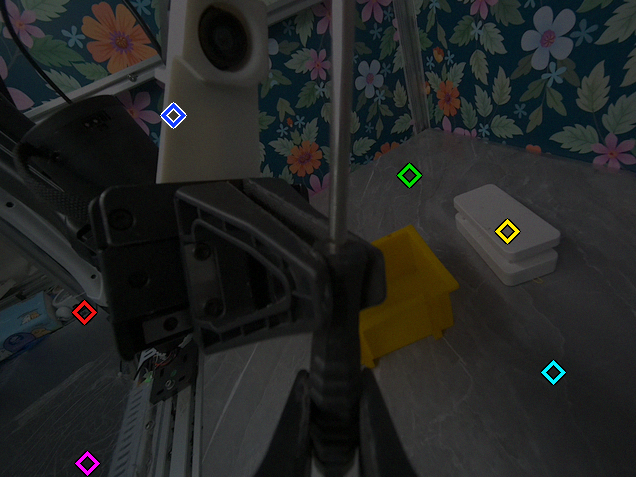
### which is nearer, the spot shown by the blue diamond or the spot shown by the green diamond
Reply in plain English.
The spot shown by the blue diamond, by the look of it.

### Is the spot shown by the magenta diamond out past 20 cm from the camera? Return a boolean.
True

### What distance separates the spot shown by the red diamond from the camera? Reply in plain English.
75.8 cm.

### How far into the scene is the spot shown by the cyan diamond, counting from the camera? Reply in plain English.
Approximately 25.9 cm.

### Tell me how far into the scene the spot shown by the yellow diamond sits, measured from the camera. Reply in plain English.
33.2 cm or so.

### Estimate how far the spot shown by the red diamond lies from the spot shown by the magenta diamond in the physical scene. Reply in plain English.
About 47.6 cm.

